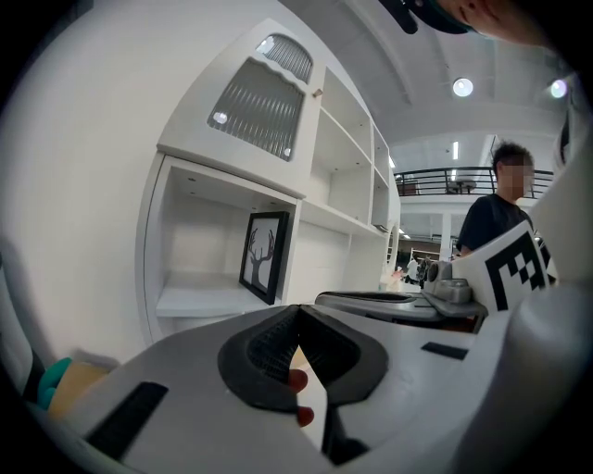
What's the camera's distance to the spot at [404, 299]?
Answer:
Approx. 11cm.
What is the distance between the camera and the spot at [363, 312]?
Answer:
Approx. 9cm.
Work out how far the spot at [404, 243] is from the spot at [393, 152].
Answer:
Approx. 350cm.
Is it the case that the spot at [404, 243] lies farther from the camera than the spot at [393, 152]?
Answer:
Yes.
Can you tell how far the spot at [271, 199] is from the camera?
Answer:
Approx. 31cm.
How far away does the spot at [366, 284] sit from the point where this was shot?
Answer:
Approx. 82cm.
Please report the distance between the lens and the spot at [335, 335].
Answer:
Approx. 7cm.
